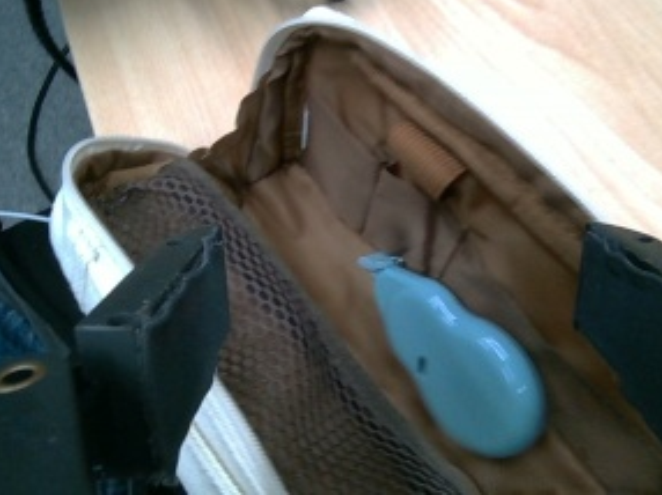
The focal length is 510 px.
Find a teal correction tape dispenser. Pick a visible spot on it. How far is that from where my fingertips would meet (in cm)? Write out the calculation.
Where the fingertips would meet: at (397, 246), depth ≈ 11.2 cm
Teal correction tape dispenser: at (468, 366), depth ≈ 17.6 cm
Forward = object depth − fingertip depth = 17.6 − 11.2 = 6.4 cm
Right of the fingertips ≈ 3.0 cm
Down from the fingertips ≈ 4.6 cm
Straight-line distance = √(forward² + right² + down²) = √(6.4² + 3.0² + 4.6²) = 8.4 cm
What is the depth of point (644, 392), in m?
0.079
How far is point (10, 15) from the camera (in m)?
1.170
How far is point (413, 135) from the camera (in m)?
0.149
